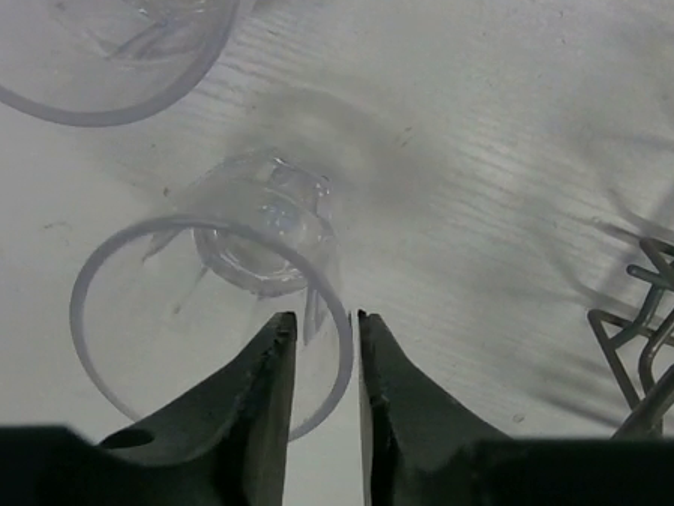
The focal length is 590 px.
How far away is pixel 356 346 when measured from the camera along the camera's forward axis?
0.213 meters

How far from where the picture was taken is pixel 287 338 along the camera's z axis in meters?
0.130

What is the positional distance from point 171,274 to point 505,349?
122mm

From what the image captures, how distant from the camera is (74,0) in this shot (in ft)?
0.555

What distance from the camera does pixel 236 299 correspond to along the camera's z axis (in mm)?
212

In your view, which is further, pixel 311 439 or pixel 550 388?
pixel 311 439

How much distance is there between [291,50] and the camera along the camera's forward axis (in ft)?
0.552

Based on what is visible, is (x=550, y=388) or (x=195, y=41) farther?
(x=550, y=388)

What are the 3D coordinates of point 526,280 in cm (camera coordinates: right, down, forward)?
(6.3, 0.9, 19.3)

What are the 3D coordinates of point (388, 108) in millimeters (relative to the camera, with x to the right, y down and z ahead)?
(15, -42, 173)

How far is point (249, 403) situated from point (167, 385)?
0.515ft

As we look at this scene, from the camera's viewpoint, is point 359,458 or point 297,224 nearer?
point 297,224

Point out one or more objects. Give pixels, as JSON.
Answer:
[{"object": "small clear glass", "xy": [263, 231]}]

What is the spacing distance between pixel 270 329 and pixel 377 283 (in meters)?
0.072

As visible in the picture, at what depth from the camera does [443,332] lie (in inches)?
8.13

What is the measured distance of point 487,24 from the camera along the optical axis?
15.8cm

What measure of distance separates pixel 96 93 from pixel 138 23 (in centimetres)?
2.6

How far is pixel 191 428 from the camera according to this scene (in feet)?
0.265
